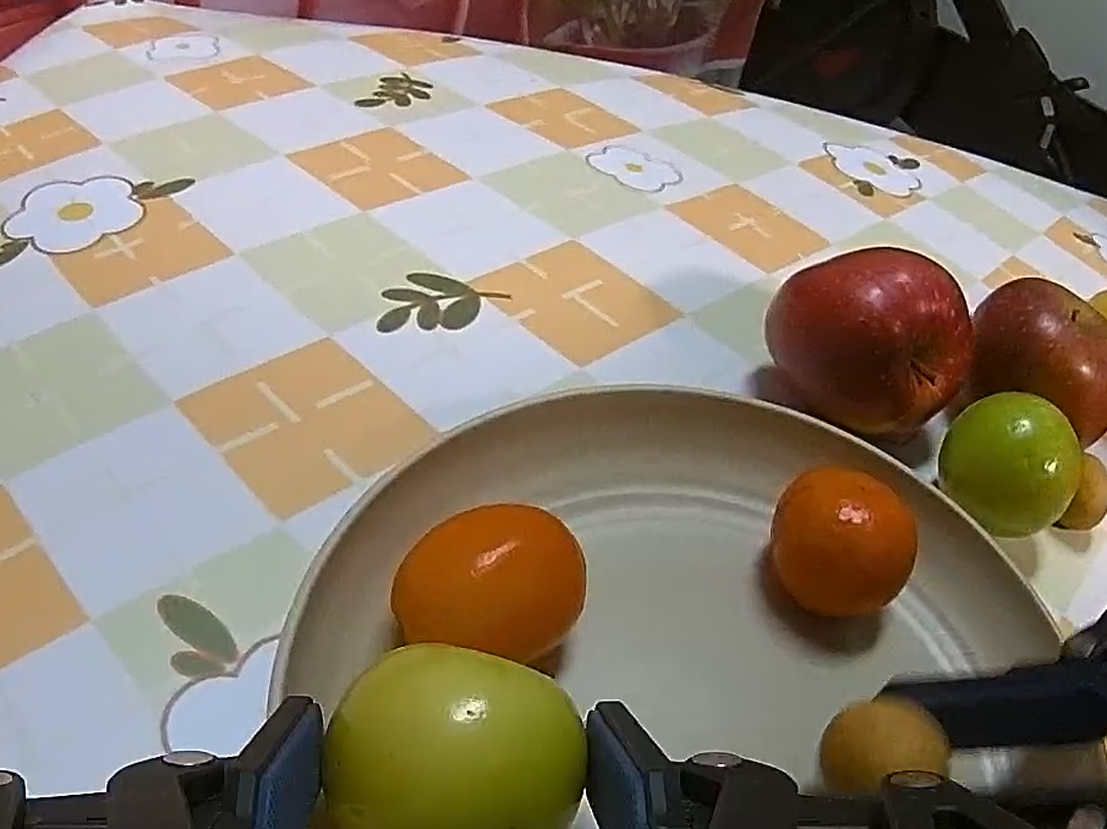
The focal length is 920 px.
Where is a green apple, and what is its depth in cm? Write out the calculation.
Location: (456, 756)
Edges: (329, 728), (575, 810)
Apparent size = √((575 − 329)² + (810 − 728)²) = 259 px
True size ≈ 4.3 cm
Distance = focal length × true size / apparent size = 920 × 4.3 / 259 = 15.3 cm
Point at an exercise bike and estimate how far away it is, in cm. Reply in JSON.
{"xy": [850, 38], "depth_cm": 120.1}
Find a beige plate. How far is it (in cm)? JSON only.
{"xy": [667, 486], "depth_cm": 24.4}
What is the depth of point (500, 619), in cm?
18.7
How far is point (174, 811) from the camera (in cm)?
9.3
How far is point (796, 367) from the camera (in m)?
0.262
